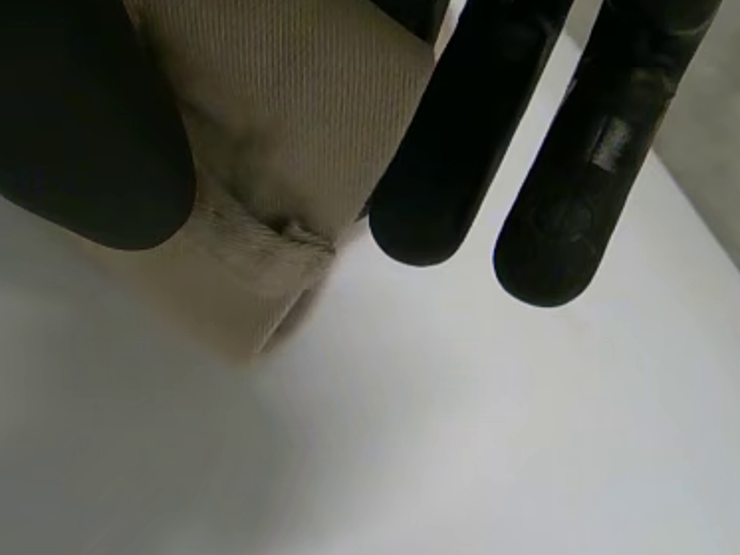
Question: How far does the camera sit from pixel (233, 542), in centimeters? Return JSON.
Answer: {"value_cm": 17}

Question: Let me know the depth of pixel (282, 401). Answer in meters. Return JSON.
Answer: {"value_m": 0.20}

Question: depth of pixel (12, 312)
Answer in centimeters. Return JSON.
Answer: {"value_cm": 16}

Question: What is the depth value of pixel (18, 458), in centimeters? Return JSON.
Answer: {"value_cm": 14}

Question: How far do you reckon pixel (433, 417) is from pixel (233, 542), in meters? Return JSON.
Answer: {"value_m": 0.09}

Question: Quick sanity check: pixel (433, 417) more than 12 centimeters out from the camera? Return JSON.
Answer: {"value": true}

